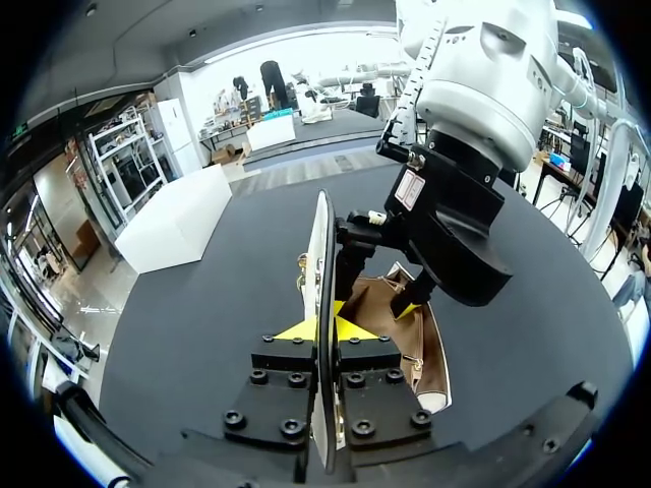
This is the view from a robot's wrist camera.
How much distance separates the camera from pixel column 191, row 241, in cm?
approximately 48.9 cm

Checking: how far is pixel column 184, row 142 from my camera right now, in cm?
approximately 362.3 cm

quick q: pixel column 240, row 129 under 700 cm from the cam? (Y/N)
Y

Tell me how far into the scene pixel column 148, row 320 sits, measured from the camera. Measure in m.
approximately 0.374 m

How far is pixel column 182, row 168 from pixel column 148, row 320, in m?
approximately 4.399 m

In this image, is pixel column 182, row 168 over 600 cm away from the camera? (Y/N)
N

